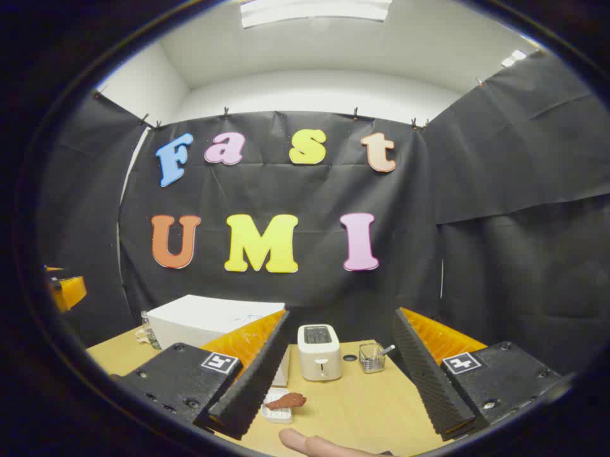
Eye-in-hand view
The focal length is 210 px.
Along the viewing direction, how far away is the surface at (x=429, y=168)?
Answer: 38.2in
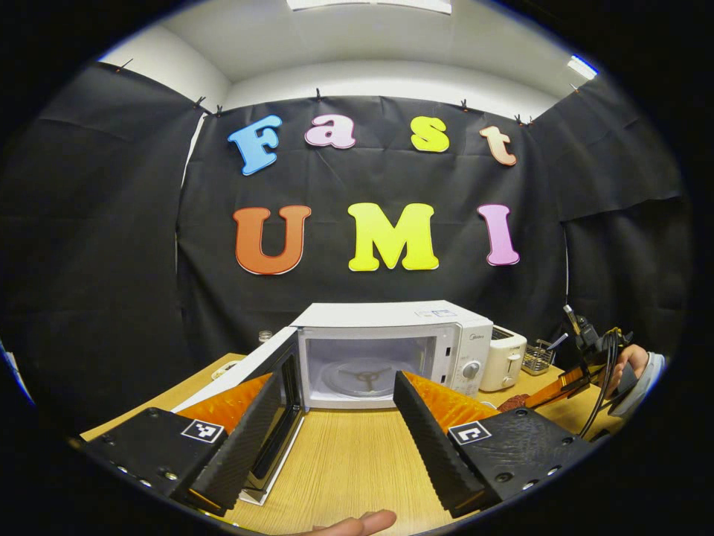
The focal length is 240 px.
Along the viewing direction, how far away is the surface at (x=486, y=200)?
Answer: 34.1in
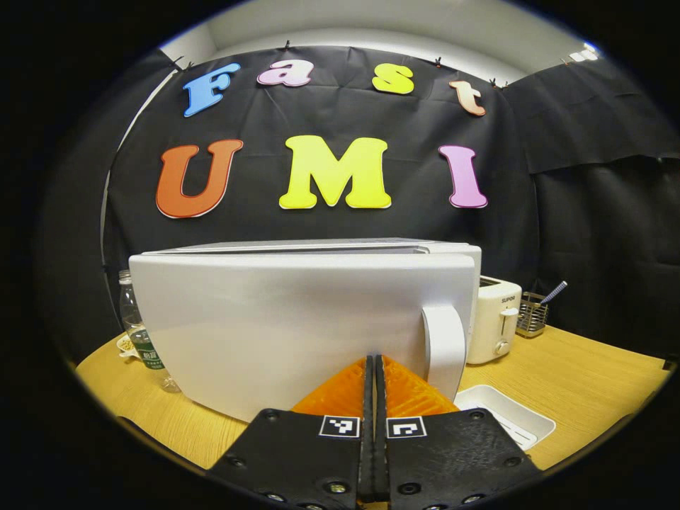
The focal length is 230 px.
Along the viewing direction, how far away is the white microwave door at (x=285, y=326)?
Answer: 5.8in
